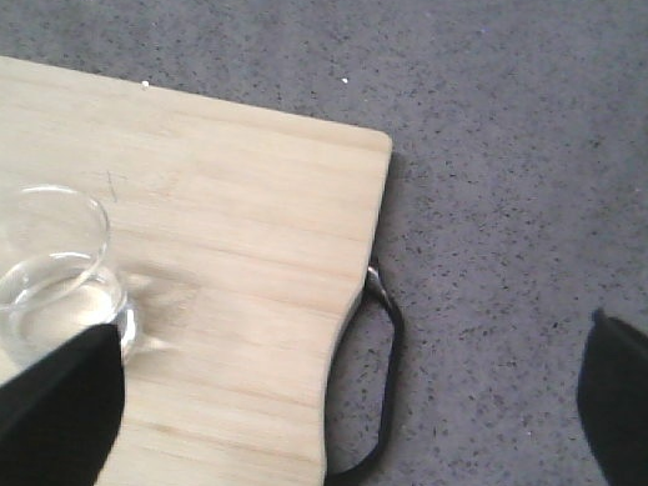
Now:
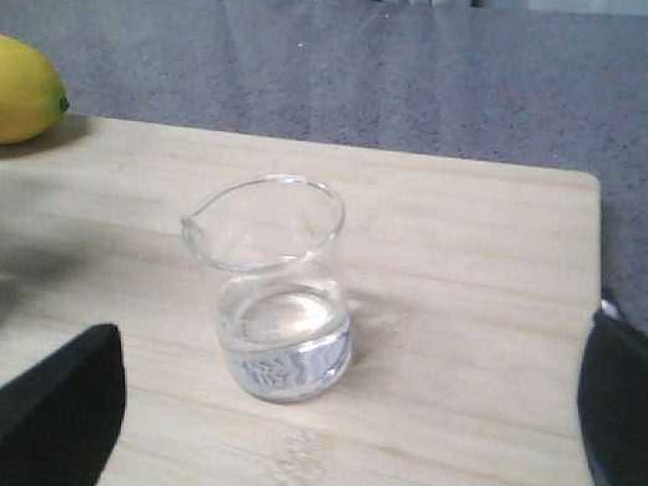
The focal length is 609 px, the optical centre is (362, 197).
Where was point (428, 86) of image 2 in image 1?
[256, 0]
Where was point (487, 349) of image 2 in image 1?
[261, 325]
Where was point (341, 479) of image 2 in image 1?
[115, 459]
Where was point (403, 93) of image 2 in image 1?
[229, 7]
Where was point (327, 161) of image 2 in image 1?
[134, 106]
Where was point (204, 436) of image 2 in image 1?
out of view
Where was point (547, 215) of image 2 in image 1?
[339, 180]
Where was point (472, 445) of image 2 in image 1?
[233, 420]
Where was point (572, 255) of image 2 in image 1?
[352, 225]
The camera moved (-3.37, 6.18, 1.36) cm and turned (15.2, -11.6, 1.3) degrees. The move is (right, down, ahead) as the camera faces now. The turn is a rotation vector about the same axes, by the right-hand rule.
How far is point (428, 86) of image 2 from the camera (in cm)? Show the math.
In image 1: (256, 0)
Lens distortion: small
Without the rotation = (256, 0) rotated by (-15.2, 11.6, -1.3) degrees = (381, 171)
Disparity in y = 171 - 86 = 85 px
Pixels from centre = 171 - 197 = -26 px
Depth = (focal length * move down - pixels from centre * move ahead) / disparity = (609 * 6.18 - (-26) * 1.36) / 85 = (3763.62 - (-35.36)) / 85 = 3798.98 / 85 = 44.7 cm
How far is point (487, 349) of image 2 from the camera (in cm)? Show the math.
In image 1: (261, 325)
Lens distortion: small
Without the rotation = (261, 325) rotated by (-15.2, 11.6, -1.3) degrees = (387, 507)
Disparity in y = 507 - 349 = 158 px
Pixels from centre = 507 - 197 = 310 px
Depth = (focal length * move down - pixels from centre * move ahead) / disparity = (609 * 6.18 - 310 * 1.36) / 158 = (3763.62 - 421.6) / 158 = 3342.02 / 158 = 21.2 cm
